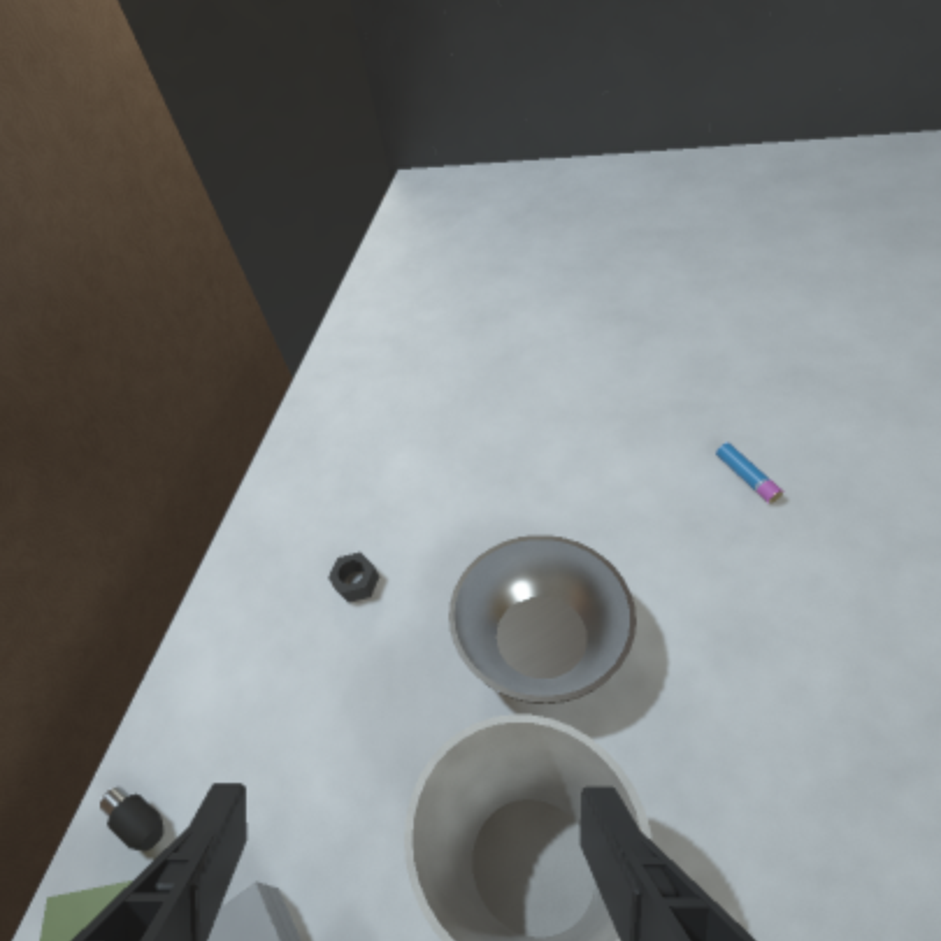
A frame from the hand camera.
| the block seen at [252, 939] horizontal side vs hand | Left. |
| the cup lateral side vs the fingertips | Right. |
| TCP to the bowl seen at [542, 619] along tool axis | 0.218 m. |
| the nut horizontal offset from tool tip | 0.033 m left. |
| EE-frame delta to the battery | 0.199 m right, then 0.057 m up, then 0.249 m forward. |
